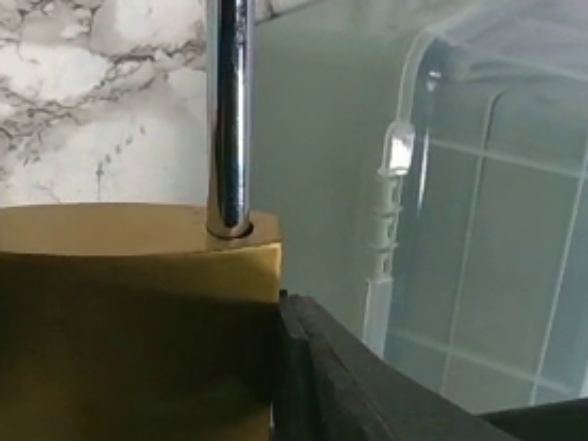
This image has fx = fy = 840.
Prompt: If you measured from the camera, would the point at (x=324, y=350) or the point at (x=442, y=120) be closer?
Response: Going with the point at (x=324, y=350).

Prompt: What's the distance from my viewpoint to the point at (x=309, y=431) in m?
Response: It's about 0.109 m away.

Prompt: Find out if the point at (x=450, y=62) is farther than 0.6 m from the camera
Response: no

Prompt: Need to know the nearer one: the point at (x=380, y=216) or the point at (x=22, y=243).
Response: The point at (x=22, y=243) is nearer the lens.

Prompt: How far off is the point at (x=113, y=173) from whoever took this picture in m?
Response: About 0.409 m from the camera.

